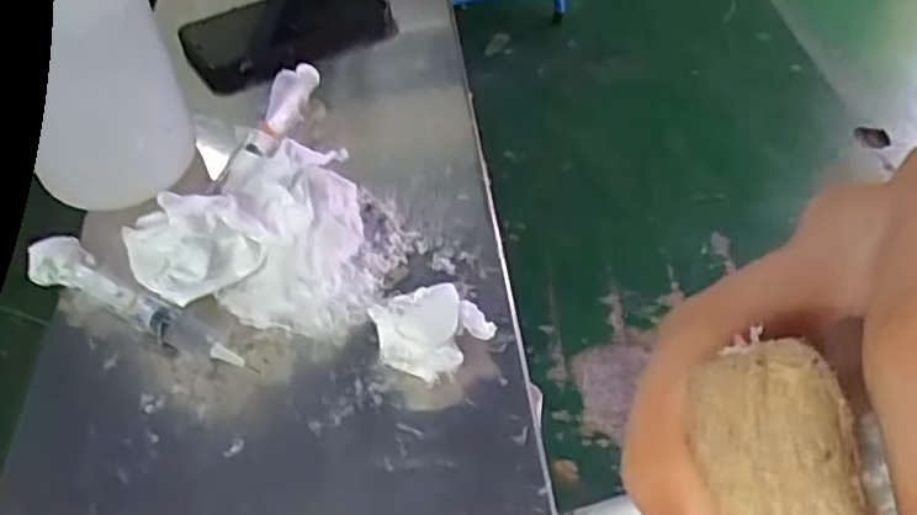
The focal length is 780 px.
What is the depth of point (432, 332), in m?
0.349
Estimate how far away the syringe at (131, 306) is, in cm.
38.9
